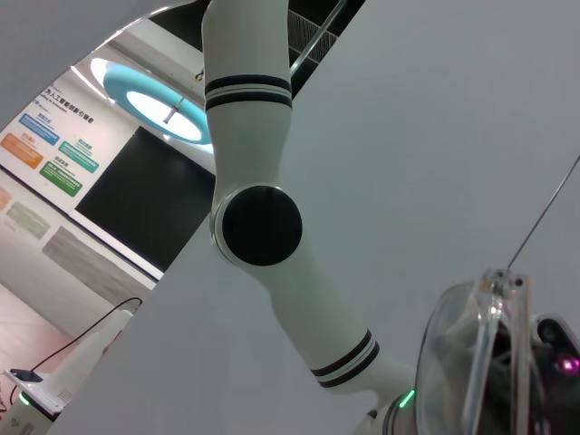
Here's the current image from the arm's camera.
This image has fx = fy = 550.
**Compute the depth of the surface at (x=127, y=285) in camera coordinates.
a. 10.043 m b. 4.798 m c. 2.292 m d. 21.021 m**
b

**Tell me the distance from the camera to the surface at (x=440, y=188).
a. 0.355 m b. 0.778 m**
b

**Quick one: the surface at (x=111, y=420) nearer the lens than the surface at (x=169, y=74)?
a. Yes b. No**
a

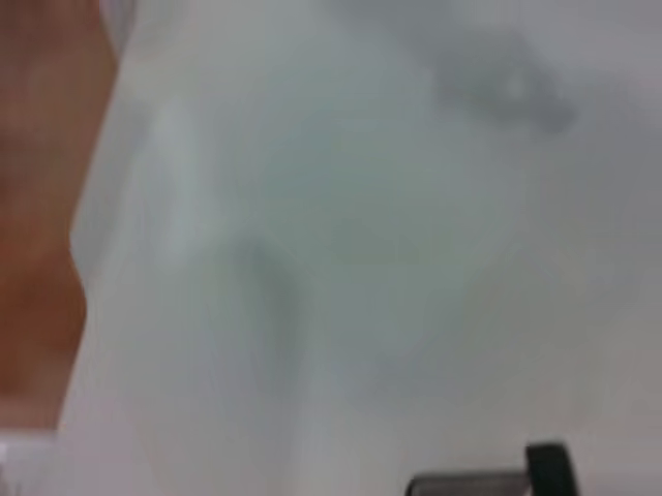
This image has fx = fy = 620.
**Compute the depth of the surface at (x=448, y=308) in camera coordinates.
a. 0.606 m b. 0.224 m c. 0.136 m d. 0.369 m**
d

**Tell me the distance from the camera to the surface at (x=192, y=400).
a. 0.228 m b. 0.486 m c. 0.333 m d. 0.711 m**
c

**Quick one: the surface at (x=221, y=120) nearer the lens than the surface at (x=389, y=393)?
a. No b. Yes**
a

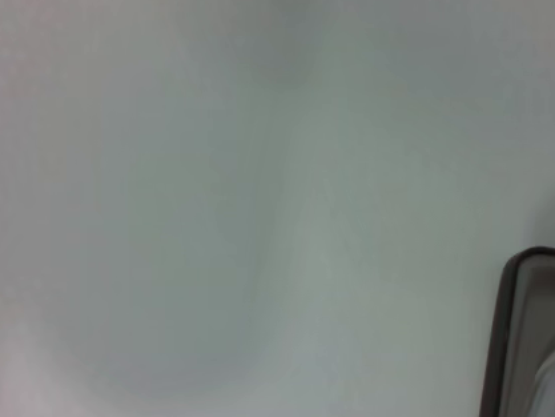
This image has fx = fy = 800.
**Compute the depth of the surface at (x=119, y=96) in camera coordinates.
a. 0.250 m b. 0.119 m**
a

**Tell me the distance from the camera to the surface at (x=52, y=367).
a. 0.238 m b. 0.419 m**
a

